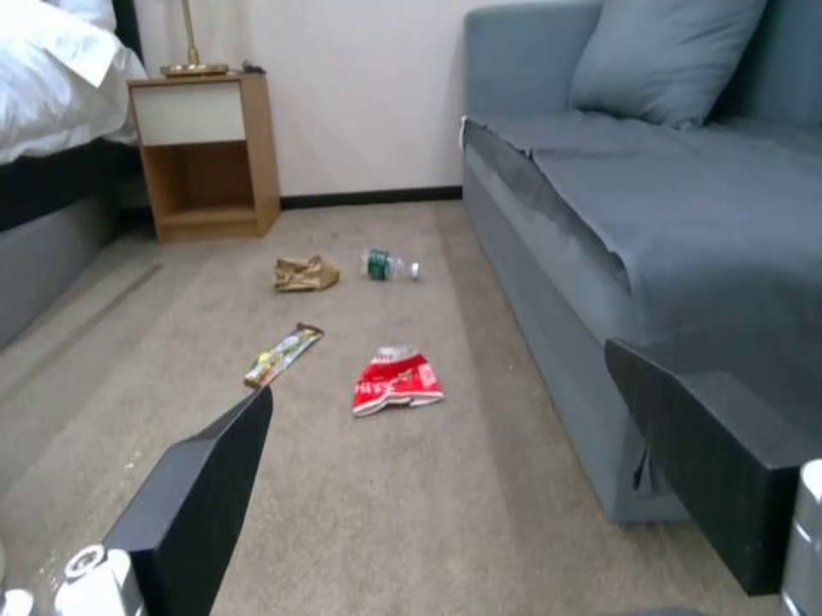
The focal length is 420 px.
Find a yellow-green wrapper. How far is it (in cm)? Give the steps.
Location: (284, 353)
Edge pixels: (246, 385), (313, 326)
Span in pixels = sqrt((313 - 246)^2 + (385 - 326)^2) = 89 px
True span ≈ 20.0 cm
Depth = focal length * true span / span in pixels = 420 * 20.0 / 89 = 94.4 cm
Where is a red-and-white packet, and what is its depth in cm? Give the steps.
Location: (397, 382)
Edge pixels: (355, 385), (433, 371)
Span in pixels = sqrt((433 - 355)^2 + (385 - 371)^2) = 79 px
True span ≈ 14.8 cm
Depth = focal length * true span / span in pixels = 420 * 14.8 / 79 = 78.7 cm
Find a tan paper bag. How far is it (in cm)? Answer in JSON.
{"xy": [305, 274], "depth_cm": 116.3}
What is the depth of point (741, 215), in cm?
47.0
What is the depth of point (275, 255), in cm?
141.1
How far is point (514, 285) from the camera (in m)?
0.939
